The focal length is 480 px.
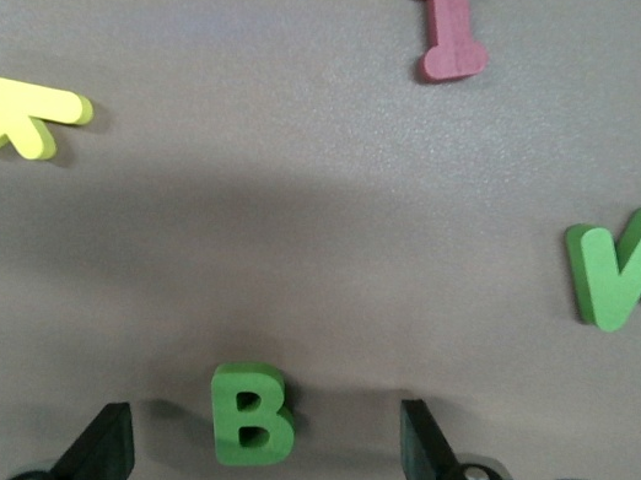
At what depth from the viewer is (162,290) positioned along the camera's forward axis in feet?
0.473

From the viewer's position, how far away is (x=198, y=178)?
13.9 cm

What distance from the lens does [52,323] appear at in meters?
0.144

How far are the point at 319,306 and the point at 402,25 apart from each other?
85mm

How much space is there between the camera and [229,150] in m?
0.138

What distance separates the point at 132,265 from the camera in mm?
143

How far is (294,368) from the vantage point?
5.87 inches

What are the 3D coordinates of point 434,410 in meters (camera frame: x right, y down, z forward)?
(0.036, 0.054, 0.152)

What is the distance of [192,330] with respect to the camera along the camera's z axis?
0.146 meters

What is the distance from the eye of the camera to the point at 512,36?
136mm

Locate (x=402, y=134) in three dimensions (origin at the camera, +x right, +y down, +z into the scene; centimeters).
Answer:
(2.4, -3.1, 13.9)

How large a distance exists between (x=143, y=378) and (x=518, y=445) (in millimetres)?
122

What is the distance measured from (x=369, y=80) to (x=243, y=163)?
0.043 metres

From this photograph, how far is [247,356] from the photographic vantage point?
0.486 feet

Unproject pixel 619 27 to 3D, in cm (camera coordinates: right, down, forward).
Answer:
(8.4, -6.0, 13.7)

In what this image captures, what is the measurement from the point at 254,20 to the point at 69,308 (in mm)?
103

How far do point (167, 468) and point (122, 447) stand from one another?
0.83 inches

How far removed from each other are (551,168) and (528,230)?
0.019 metres
